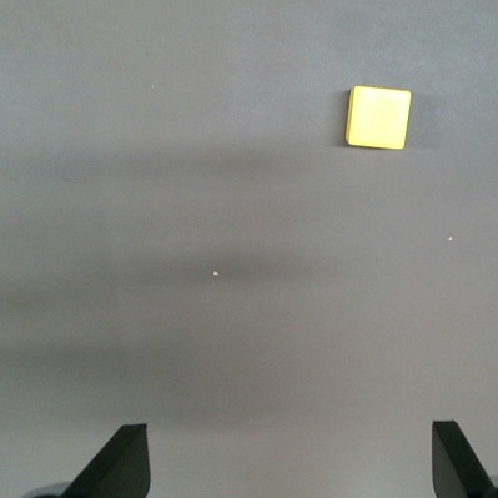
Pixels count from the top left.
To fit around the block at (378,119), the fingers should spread 5.4 cm.
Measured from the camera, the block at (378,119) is 42.0 cm away.
